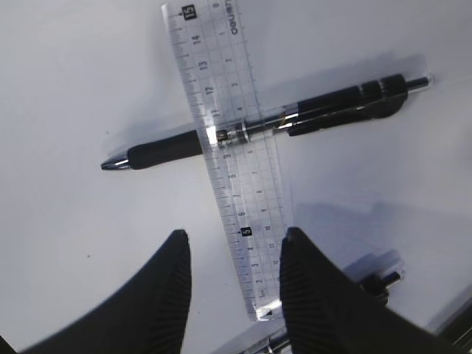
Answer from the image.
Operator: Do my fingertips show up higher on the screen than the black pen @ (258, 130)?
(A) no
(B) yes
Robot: A
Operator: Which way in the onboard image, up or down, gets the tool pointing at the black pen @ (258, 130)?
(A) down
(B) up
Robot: B
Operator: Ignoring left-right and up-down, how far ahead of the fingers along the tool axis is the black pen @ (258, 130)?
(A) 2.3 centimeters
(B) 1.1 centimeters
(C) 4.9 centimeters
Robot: C
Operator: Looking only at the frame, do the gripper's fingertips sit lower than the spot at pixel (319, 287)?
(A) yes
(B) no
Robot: B
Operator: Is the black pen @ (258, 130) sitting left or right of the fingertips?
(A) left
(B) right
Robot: B
